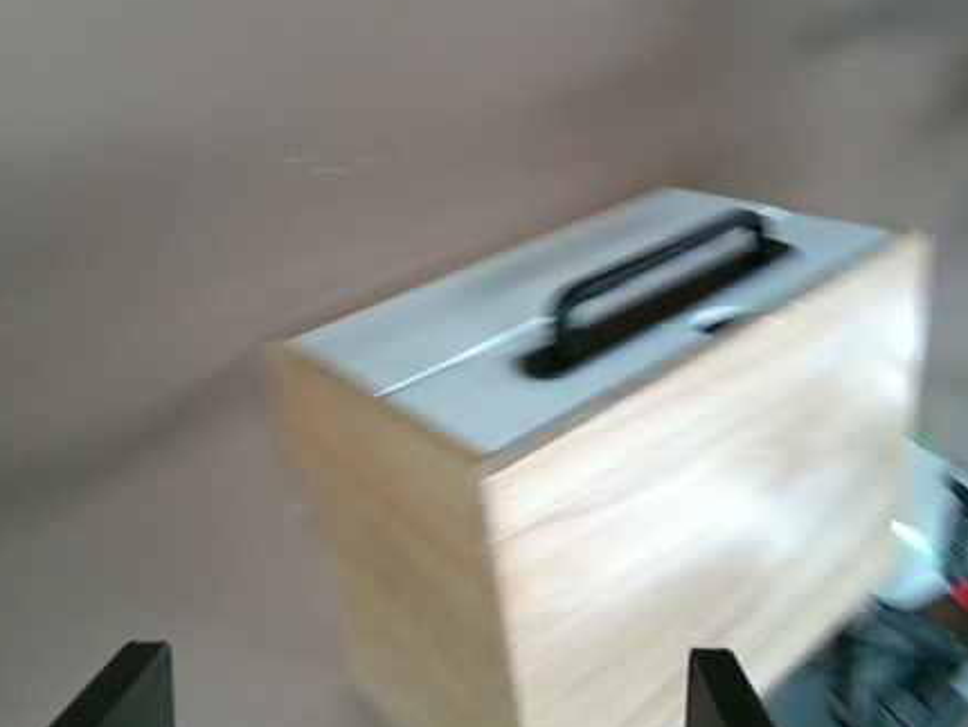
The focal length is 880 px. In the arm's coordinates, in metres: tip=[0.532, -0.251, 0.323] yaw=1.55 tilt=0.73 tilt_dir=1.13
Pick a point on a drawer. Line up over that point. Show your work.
Drawer: pixel (507, 395)
Going straight down, the gripper lands at: (13, 278)
Error right in the image ≈ 0.165 m
Error up in the image ≈ -0.055 m
Image right, in the arm's axes = (cos(yaw), sin(yaw)) = (cos(1.55), sin(1.55)) = (0.021, 1.000)
Image up, in the arm's axes = (-sin(yaw), cos(yaw)) = (-1.000, 0.021)
Move = error right × image right + error up × image up = 0.165 × (0.021, 1.000) + (-0.055) × (-1.000, 0.021) = (0.058, 0.164) m
New position = tip + move = (0.532, -0.251) + (0.058, 0.164) = (0.590, -0.087) m
Distance to move = √(0.058² + 0.164²) = 0.174 m
Lined up before moving (within 0.02 m)? 0.174 ≥ 0.02, so no
